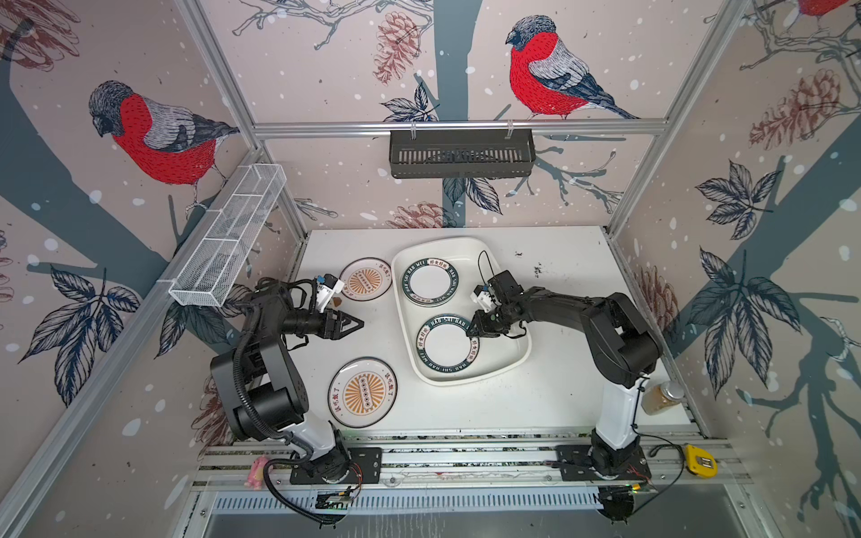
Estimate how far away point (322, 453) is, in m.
0.631
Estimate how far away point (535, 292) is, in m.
0.738
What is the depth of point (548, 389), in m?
0.865
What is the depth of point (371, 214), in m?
1.232
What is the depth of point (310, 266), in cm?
111.3
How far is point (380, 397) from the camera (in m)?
0.849
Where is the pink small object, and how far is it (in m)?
(255, 478), 0.712 m
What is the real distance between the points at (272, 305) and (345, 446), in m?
0.348
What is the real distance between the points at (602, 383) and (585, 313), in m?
0.148
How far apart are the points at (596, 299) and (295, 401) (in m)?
0.519
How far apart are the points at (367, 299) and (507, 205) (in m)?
0.606
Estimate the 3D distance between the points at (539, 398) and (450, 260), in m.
0.490
